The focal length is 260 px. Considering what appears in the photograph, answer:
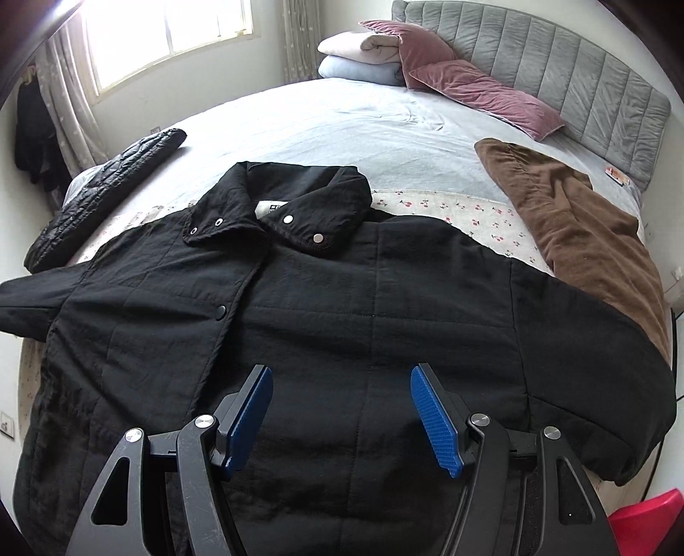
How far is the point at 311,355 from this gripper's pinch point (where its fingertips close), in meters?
0.08

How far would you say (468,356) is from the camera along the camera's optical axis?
185mm

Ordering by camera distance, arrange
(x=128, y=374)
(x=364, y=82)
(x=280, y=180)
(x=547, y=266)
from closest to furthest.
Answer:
(x=128, y=374)
(x=547, y=266)
(x=280, y=180)
(x=364, y=82)

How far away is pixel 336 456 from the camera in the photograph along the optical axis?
0.522 feet

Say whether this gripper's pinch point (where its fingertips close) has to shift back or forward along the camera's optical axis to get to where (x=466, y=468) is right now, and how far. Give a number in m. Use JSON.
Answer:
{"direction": "back", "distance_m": 0.070}

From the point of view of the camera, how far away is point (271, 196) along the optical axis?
35.8cm

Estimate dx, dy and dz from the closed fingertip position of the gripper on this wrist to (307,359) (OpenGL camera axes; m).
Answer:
(-0.029, -0.010, -0.070)

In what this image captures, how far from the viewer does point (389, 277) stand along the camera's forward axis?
23.4 cm

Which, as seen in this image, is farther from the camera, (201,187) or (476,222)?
(201,187)

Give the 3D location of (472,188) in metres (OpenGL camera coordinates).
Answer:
(0.227, 0.195, -0.393)

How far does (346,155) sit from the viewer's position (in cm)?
45.4

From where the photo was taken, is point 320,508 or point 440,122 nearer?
point 320,508

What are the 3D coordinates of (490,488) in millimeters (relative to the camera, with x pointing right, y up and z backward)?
(37, -47, -45)

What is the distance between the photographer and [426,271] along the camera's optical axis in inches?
9.22

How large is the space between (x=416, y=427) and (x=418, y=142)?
571 millimetres

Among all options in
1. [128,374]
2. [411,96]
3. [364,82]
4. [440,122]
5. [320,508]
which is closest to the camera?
[320,508]

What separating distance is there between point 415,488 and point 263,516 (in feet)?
0.37

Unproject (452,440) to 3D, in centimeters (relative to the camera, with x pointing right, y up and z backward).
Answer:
(3.4, -4.4, -6.9)

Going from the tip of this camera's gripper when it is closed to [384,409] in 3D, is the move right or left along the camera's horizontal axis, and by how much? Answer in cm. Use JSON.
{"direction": "right", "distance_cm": 2.8}

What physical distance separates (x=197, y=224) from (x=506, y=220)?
0.46 metres

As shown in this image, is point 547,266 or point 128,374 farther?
point 547,266

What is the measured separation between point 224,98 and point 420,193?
2148 millimetres

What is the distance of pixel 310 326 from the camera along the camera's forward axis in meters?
0.22

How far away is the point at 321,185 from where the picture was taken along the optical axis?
0.34 m

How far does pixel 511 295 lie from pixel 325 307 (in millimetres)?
174

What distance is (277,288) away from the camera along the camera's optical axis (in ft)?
0.79

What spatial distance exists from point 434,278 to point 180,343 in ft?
0.81
